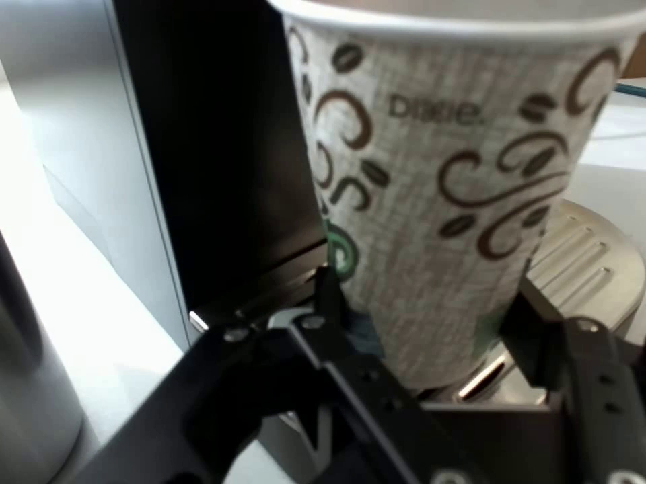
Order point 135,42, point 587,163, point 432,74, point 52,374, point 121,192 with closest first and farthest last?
point 432,74, point 135,42, point 52,374, point 121,192, point 587,163

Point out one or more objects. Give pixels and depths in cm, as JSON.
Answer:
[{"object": "cup", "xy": [451, 148], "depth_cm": 9.1}]

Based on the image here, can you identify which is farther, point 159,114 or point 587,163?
point 587,163

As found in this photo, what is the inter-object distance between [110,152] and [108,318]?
10.3 cm

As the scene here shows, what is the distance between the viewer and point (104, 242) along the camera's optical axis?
0.274 m

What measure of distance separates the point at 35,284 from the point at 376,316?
0.764 ft

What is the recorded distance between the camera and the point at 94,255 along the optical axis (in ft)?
1.004

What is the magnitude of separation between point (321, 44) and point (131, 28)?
79 mm

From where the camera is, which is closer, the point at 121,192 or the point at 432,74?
the point at 432,74

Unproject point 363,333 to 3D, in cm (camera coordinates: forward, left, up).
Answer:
(14.3, -1.2, -2.6)

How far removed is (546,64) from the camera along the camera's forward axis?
0.078 m

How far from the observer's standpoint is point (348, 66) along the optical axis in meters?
0.088

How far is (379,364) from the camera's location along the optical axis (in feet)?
0.325

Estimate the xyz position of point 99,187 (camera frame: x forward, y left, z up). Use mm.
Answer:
(232, 104, 26)

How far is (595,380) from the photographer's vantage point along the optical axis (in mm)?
94

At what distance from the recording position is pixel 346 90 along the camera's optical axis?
0.092 meters

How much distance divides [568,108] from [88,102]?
174mm

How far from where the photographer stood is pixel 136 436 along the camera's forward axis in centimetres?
8.5
